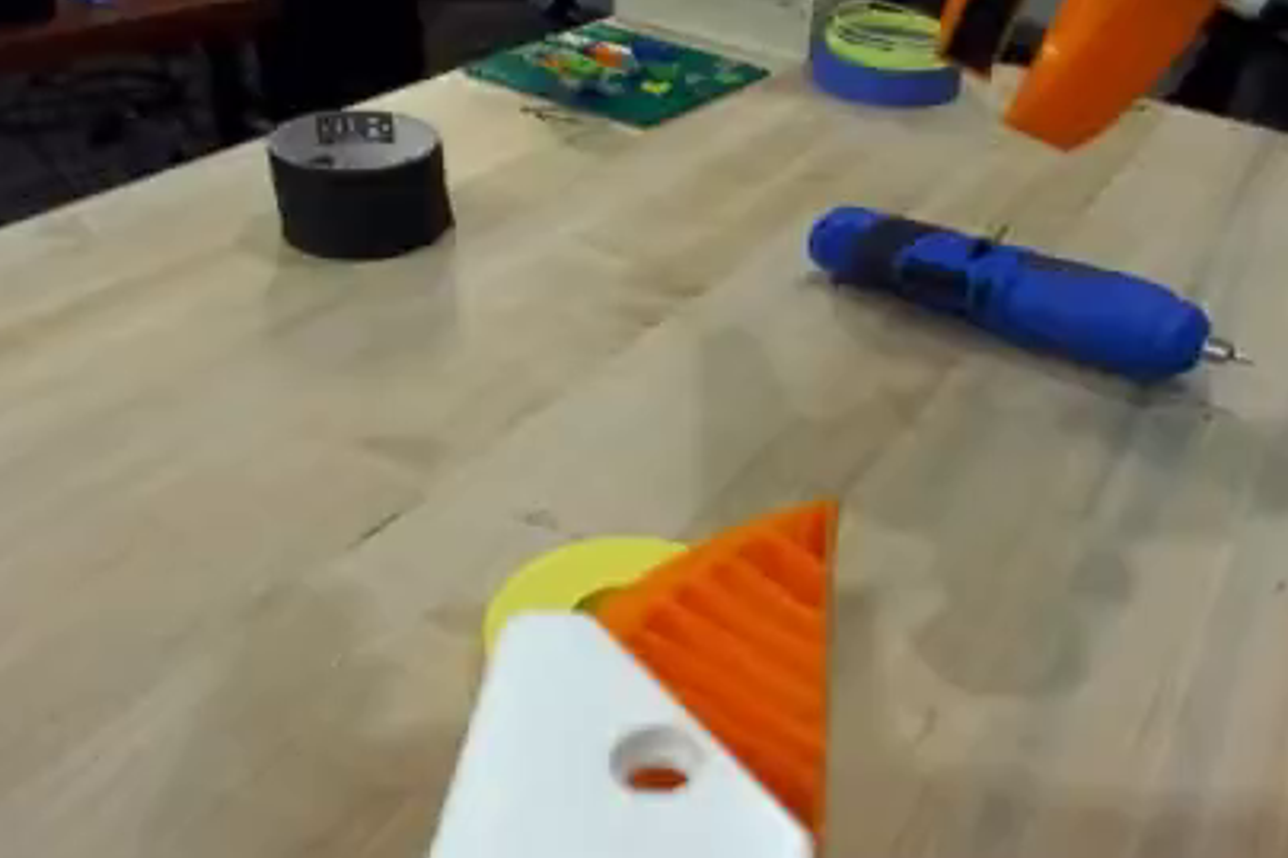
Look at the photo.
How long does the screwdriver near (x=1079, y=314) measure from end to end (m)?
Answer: Approximately 0.233 m
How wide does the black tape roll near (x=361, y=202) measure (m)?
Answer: Approximately 0.082 m
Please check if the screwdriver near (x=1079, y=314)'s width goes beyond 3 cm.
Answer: Yes
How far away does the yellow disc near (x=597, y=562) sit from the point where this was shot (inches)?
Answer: Approximately 15.5 in
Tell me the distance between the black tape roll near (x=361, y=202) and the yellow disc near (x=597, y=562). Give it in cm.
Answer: Approximately 28.0 cm
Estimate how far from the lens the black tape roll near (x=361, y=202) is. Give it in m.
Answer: Approximately 0.568 m
